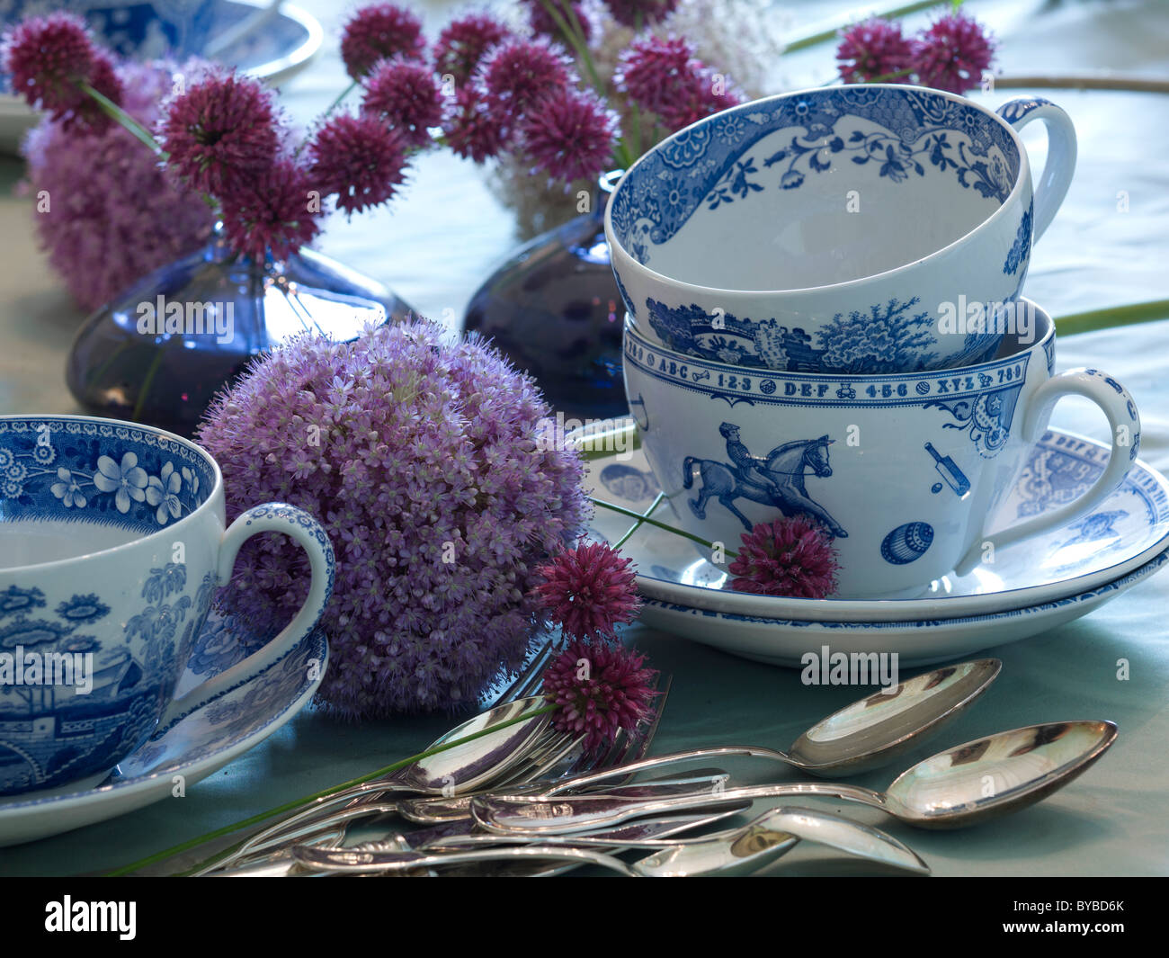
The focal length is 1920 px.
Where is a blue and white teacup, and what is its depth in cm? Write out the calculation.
Pixel: (870, 454)
Endpoints: (642, 443), (1133, 458)
Span in pixels = √((1133 − 642)² + (458 − 443)²) = 491 px
Physical span ≈ 12.0 cm
Depth = focal length × physical span / span in pixels = 1920 × 12.0 / 491 = 46.9 cm
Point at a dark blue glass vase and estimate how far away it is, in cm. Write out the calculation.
Pixel: (210, 329)
Endpoints: (68, 378), (367, 277)
Span in pixels = √((367 − 68)² + (378 − 277)²) = 316 px
Physical span ≈ 9.4 cm
Depth = focal length × physical span / span in pixels = 1920 × 9.4 / 316 = 57.1 cm
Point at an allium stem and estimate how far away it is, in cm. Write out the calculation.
Pixel: (308, 799)
Endpoints: (105, 876), (554, 704)
Span in pixels = √((554 − 105)² + (876 − 704)²) = 481 px
Physical span ≈ 10.0 cm
Depth = focal length × physical span / span in pixels = 1920 × 10.0 / 481 = 39.9 cm
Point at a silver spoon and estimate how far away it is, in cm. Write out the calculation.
Pixel: (906, 801)
Endpoints: (480, 824), (1102, 754)
Span in pixels = √((1102 − 480)² + (824 − 754)²) = 626 px
Physical span ≈ 13.2 cm
Depth = focal length × physical span / span in pixels = 1920 × 13.2 / 626 = 40.5 cm
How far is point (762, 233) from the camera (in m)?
0.56
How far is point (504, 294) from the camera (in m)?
0.61
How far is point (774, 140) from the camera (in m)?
0.55
